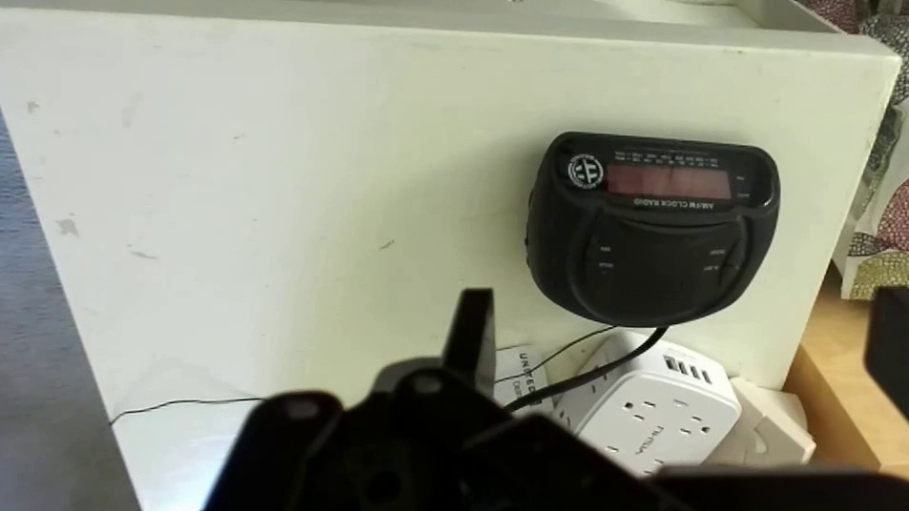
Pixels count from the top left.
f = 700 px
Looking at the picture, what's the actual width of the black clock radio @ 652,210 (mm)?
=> ~132 millimeters.
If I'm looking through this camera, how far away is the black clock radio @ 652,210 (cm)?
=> ~35.9 centimeters.
